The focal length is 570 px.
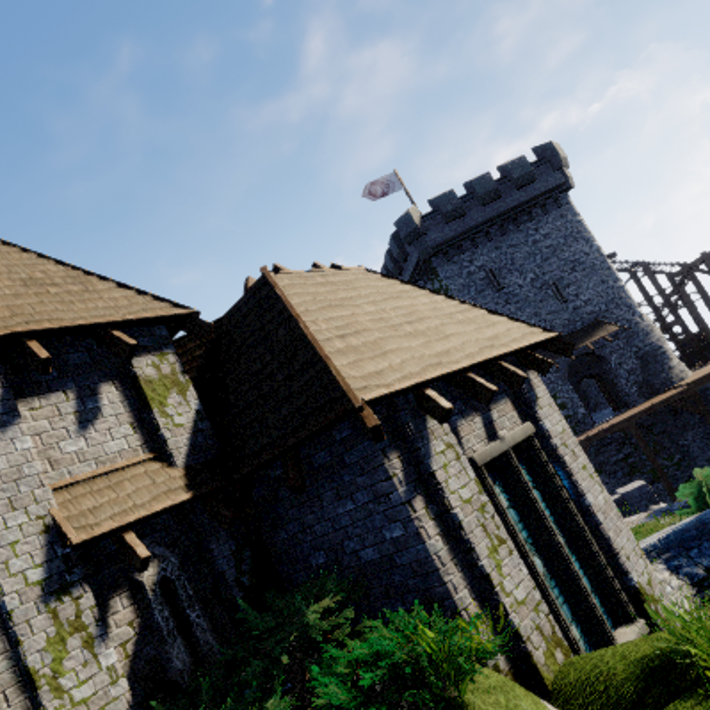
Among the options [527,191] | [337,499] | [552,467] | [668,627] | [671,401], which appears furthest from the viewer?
[527,191]

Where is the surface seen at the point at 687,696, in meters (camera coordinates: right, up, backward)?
(3.18, -3.32, -5.73)

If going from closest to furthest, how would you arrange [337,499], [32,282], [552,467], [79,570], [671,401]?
[79,570] < [337,499] < [32,282] < [552,467] < [671,401]

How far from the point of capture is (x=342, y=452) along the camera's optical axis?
7.93m

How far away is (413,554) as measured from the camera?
746 centimetres

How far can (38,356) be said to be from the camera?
7279 mm

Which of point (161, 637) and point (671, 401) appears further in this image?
point (671, 401)

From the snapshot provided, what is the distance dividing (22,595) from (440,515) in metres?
5.40

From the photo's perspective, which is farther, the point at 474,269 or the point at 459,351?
the point at 474,269

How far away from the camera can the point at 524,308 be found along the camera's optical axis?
37763mm

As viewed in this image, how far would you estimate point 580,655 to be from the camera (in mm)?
7707

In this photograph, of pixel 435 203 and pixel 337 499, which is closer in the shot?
pixel 337 499

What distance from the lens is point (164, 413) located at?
28.9 ft

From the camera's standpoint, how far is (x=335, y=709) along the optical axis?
561cm

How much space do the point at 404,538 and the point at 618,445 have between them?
31.8 metres

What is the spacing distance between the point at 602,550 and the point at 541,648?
3.51 meters

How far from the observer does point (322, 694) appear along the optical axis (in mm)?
5731

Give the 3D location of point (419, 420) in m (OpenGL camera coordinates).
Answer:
(0.87, -0.95, -8.19)

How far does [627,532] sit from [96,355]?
997 cm

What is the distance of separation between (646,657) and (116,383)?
8.01 meters

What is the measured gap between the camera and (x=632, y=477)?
34.8 m

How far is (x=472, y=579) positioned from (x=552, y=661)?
4.87ft

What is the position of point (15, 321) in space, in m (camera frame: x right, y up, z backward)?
(-4.87, 0.49, -7.66)
